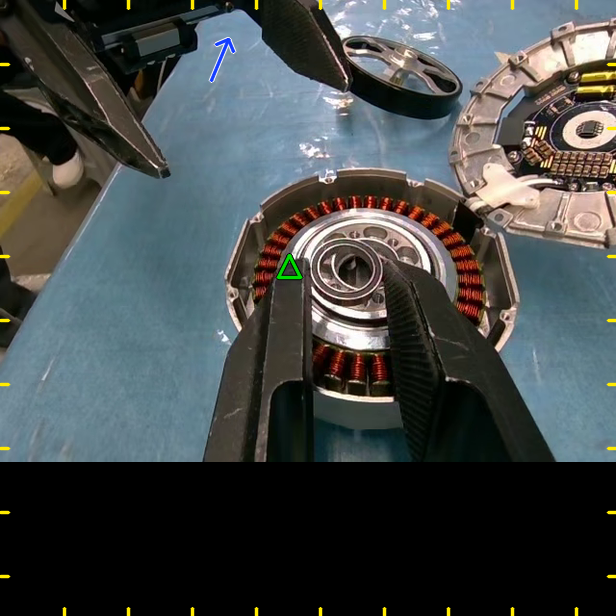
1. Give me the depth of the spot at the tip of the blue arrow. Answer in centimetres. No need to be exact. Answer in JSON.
{"estimate_cm": 36}
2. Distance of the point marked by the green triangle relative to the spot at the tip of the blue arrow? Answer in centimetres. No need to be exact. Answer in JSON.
{"estimate_cm": 33}
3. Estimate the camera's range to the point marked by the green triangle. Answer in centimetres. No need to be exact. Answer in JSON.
{"estimate_cm": 9}
